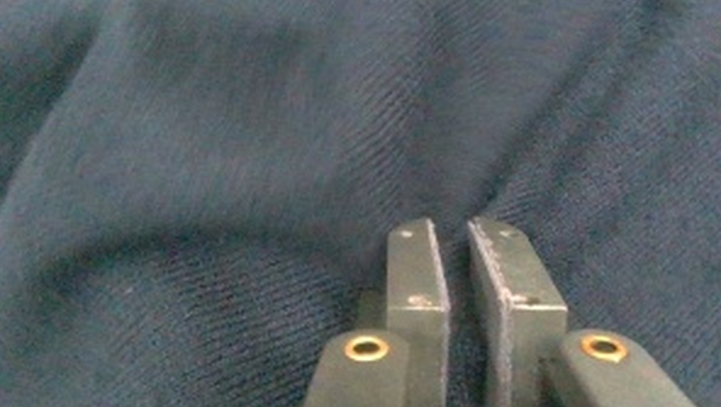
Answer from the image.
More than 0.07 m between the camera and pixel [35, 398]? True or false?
True.

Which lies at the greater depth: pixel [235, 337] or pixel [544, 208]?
Pixel [544, 208].

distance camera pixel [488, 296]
0.09 m.

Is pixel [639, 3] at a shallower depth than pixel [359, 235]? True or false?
False.

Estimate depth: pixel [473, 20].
0.15 m.

